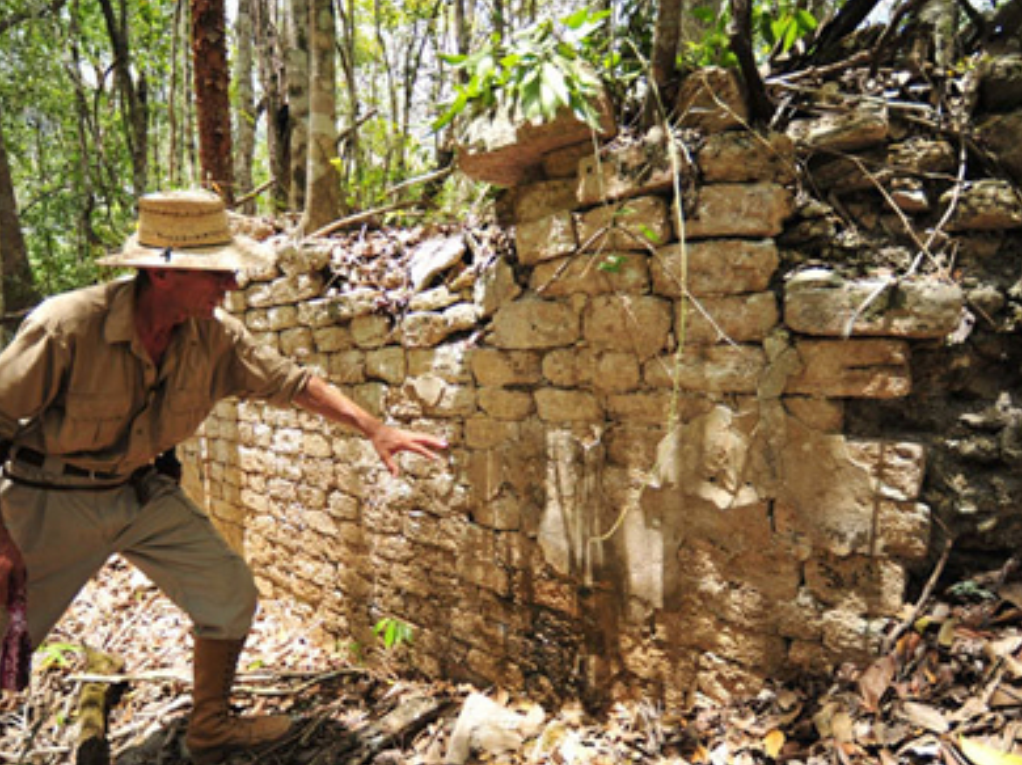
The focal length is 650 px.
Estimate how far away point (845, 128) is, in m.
2.090
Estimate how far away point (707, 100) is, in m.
2.178
